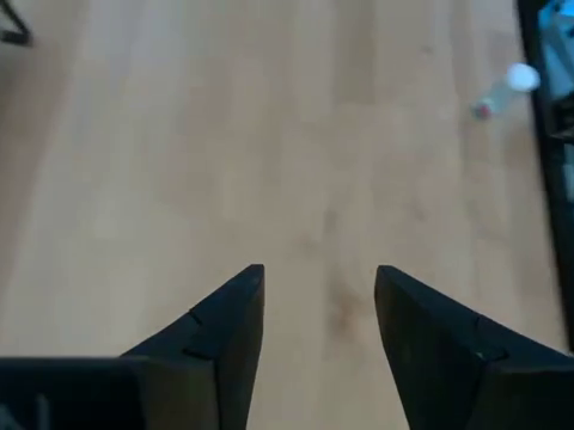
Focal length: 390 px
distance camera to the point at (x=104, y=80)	339 mm.
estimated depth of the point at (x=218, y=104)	355 mm.
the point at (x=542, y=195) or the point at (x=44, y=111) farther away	The point at (x=542, y=195).
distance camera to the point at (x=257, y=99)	365 mm.
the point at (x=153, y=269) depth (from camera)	301 mm.
